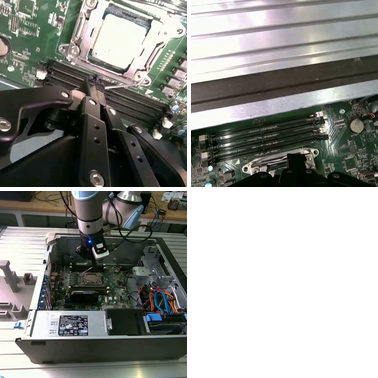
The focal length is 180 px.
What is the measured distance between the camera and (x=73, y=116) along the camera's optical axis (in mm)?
113

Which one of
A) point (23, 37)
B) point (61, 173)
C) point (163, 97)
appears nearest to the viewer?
point (61, 173)

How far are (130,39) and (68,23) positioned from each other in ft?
0.20

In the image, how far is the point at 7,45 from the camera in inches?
7.48

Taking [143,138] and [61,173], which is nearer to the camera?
[61,173]

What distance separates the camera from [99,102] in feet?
0.44

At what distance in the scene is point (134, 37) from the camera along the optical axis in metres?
0.17

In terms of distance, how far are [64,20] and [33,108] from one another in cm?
11.6

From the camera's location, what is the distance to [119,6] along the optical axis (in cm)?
16.1

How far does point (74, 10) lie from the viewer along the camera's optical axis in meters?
0.17

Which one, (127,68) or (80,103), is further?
(127,68)

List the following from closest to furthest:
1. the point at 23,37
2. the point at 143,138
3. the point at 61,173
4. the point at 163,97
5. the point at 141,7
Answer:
the point at 61,173, the point at 143,138, the point at 141,7, the point at 23,37, the point at 163,97

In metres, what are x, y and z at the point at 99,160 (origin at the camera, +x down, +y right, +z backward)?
(0.026, 0.002, -0.071)

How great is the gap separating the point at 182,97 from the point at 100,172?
0.559 feet

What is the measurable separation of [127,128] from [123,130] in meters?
0.01

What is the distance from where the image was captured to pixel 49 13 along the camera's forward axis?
0.568ft

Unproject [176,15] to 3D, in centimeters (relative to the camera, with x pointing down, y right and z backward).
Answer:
(-6.6, 6.9, -16.3)

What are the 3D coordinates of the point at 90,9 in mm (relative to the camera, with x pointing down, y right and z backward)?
(-73, -3, -162)

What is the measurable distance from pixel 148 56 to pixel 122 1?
55 millimetres

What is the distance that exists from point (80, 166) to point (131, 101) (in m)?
0.16

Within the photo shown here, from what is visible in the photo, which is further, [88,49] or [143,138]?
[88,49]

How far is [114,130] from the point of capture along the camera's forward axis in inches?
4.19

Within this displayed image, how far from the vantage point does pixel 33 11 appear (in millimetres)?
173
